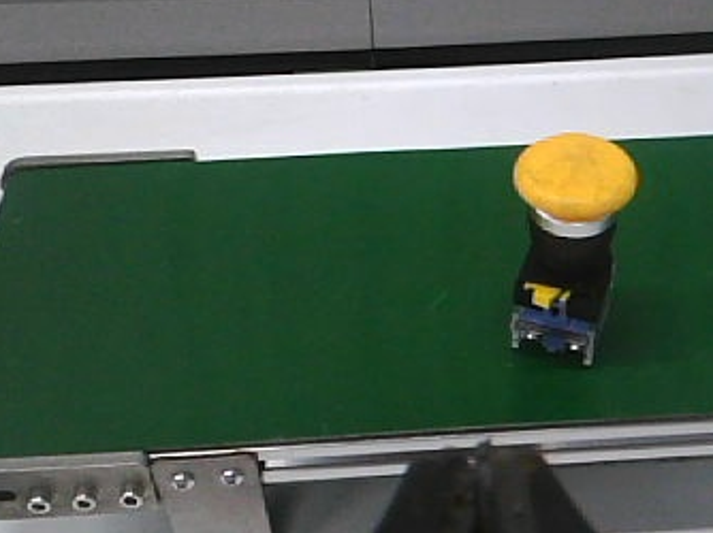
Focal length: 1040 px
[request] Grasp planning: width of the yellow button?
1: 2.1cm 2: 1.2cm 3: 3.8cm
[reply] 3
